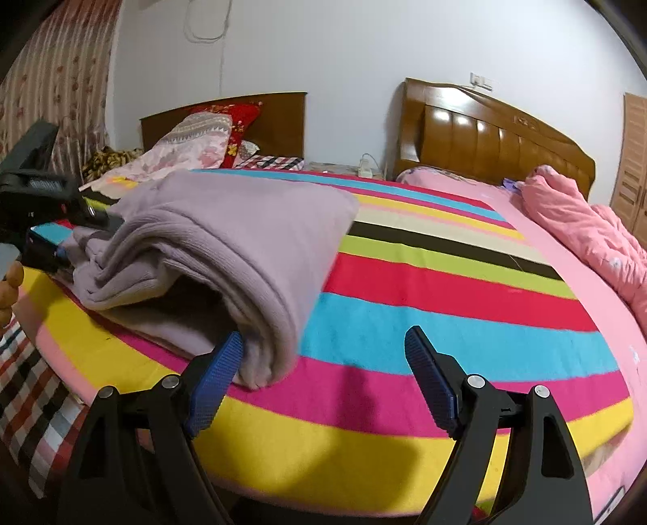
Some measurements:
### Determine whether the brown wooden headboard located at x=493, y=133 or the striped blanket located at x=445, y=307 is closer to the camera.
The striped blanket.

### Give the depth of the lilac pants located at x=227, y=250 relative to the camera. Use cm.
Roughly 9.7 centimetres.

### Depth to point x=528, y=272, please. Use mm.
Roughly 256 millimetres.

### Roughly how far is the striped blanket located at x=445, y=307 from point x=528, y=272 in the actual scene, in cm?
Roughly 18.5 centimetres.

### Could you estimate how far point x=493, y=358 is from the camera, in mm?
Roughly 148 millimetres.

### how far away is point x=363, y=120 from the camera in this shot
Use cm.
Roughly 140.4 centimetres.

